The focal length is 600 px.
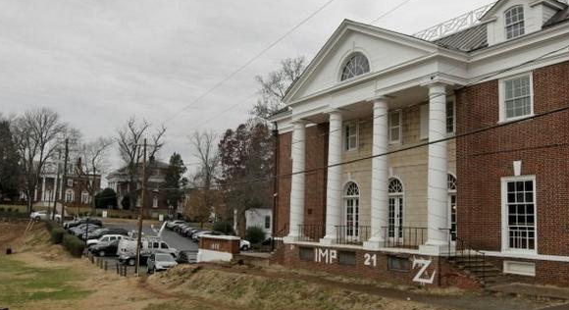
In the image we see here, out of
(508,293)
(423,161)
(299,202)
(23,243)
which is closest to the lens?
(508,293)

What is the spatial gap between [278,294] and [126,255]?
23580 millimetres

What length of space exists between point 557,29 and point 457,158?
5.75 m

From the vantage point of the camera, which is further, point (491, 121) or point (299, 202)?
point (299, 202)

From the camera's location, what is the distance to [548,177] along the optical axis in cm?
1879

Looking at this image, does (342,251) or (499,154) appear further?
(342,251)

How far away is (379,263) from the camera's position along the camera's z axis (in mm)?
22244

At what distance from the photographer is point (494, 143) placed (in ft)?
67.9

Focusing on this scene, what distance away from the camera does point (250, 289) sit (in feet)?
75.0

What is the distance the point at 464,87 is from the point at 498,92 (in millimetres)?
1497

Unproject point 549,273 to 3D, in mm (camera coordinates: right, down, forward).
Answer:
(8071, 3591, 18267)

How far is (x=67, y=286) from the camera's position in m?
32.2

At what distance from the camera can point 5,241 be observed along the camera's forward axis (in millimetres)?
66652

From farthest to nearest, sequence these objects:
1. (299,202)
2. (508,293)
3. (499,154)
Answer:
(299,202), (499,154), (508,293)

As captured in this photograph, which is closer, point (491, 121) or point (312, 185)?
point (491, 121)

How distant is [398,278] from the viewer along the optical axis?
2132cm

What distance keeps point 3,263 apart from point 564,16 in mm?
43223

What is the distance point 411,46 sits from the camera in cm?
2195

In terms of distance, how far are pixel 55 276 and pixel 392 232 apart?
73.3ft

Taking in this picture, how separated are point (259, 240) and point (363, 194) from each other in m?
27.7

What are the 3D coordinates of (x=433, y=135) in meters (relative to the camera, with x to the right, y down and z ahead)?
(5.19, -0.67, 20.84)

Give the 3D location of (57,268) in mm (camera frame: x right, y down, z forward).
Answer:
(-15827, 7886, 42034)

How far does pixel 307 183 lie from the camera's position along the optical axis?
31300mm
